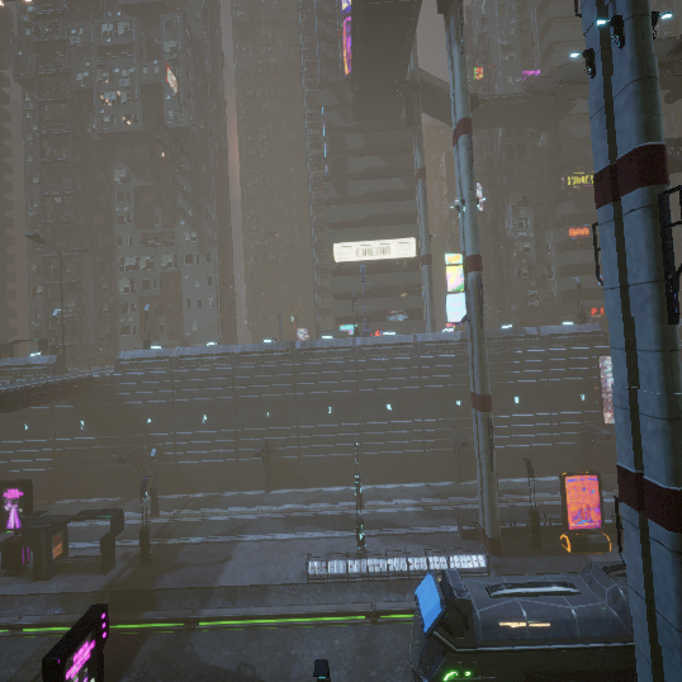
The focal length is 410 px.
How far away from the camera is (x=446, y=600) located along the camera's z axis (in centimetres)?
1591

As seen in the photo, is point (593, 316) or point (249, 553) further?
point (593, 316)

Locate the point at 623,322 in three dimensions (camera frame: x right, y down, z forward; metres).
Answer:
(8.27, -0.57, 11.94)

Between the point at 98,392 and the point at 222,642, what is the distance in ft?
89.1

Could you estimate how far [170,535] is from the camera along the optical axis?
3185cm

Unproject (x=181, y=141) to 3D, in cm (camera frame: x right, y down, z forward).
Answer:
(-2058, -2590, 5087)

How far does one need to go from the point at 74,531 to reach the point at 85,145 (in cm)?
4795

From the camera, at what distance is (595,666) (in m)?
15.0

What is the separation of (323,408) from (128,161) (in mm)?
43403

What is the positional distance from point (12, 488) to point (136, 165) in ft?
141

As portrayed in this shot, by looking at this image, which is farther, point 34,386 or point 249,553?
point 34,386

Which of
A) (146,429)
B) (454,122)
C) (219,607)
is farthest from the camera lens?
(146,429)

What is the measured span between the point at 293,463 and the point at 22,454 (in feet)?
87.6

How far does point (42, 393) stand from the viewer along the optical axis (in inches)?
1328

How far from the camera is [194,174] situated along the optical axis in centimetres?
5332

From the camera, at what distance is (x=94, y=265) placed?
54.0m

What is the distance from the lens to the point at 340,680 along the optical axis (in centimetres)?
1947

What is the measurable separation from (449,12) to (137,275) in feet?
152

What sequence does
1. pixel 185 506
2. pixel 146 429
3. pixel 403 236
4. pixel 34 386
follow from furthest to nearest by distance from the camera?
pixel 403 236, pixel 146 429, pixel 185 506, pixel 34 386

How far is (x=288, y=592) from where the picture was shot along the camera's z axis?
81.5ft

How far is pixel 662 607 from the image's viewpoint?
11.4 meters

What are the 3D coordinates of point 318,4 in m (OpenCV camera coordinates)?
(-2.86, -43.31, 49.65)

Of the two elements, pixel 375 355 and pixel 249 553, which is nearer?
pixel 249 553
